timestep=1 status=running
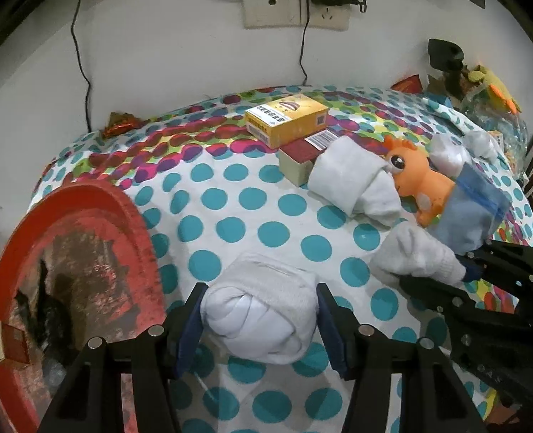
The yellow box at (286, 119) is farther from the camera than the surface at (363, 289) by 2.8 in.
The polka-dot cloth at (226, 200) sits 7.6 in from the camera.
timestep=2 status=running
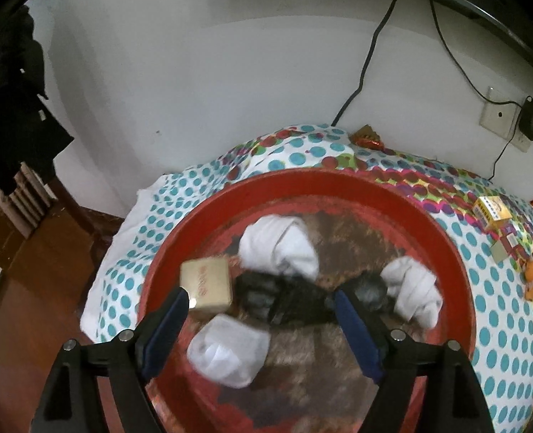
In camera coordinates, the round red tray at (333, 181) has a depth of 10.6 in.
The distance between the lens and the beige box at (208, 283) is 6.6 in.
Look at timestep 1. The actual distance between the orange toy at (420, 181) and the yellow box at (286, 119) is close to 5.7 in.
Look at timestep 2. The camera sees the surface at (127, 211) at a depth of 37.7 in.
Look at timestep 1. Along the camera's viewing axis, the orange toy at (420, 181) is 6.1 in out.
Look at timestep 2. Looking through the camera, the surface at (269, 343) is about 6.7 in away.
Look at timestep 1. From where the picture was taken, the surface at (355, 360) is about 2.4 in away.
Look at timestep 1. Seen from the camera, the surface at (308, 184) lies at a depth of 7.3 in.
